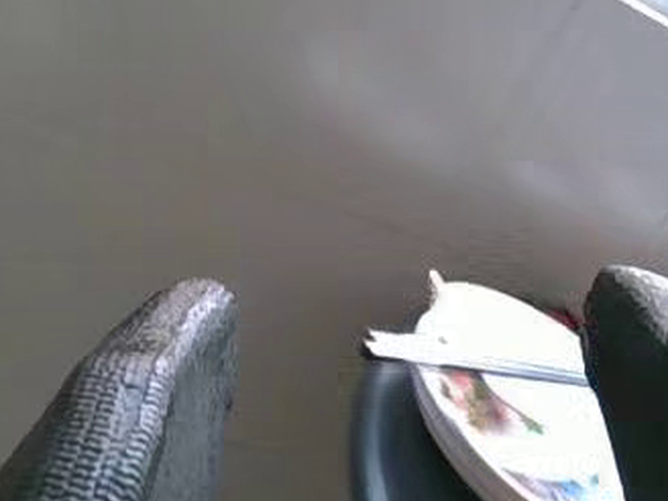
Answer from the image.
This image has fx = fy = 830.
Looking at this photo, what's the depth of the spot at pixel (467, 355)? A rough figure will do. 0.39 metres.
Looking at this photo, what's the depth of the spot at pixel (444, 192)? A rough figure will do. 0.62 metres.
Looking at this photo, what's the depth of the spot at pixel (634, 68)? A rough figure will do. 0.61 metres.
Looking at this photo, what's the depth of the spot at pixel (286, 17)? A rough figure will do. 0.53 metres.
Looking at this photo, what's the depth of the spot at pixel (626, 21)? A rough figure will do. 0.59 metres.
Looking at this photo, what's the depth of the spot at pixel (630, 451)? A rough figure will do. 0.08 metres.
